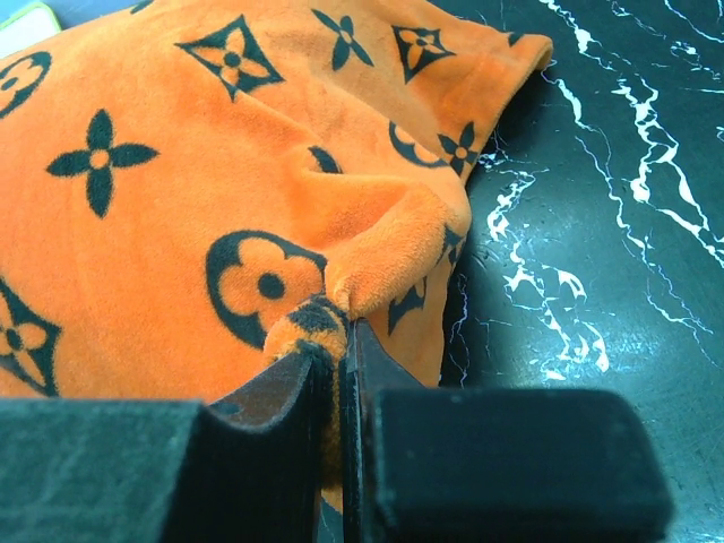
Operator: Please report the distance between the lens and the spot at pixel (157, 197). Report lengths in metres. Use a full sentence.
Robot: Looking through the camera, the spot at pixel (157, 197) is about 0.216 m away.
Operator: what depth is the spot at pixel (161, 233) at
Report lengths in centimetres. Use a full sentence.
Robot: The spot at pixel (161, 233) appears at a camera distance of 20.9 cm.
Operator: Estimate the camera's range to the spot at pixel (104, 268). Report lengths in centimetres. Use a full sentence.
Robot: The spot at pixel (104, 268) lies at roughly 21.3 cm from the camera.
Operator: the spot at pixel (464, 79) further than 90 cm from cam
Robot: nope
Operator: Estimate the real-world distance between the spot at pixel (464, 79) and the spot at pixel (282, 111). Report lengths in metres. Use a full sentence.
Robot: The estimated distance from the spot at pixel (282, 111) to the spot at pixel (464, 79) is 0.192 m.
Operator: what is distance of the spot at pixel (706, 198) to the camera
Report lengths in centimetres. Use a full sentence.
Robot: In this image, the depth of the spot at pixel (706, 198) is roughly 31.3 cm.
